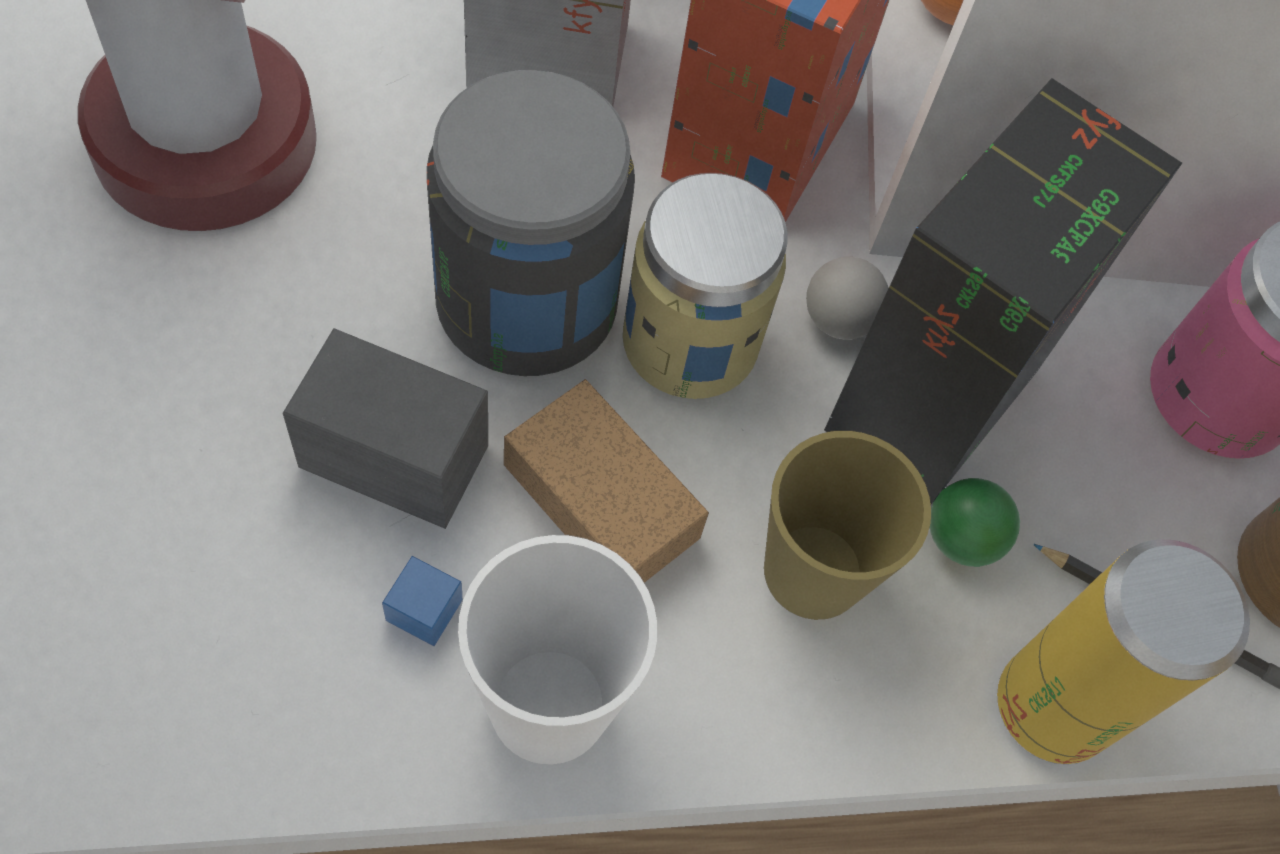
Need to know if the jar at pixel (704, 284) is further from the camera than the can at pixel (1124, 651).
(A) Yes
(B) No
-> A
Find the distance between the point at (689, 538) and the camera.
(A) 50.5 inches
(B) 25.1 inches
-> B
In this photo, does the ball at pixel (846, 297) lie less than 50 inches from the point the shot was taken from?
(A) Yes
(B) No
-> A
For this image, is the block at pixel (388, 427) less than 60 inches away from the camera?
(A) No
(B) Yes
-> B
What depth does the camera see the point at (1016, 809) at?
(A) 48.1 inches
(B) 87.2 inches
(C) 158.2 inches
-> A
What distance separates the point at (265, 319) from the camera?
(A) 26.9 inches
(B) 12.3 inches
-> A
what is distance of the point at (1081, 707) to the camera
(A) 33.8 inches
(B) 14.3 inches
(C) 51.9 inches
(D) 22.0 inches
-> D
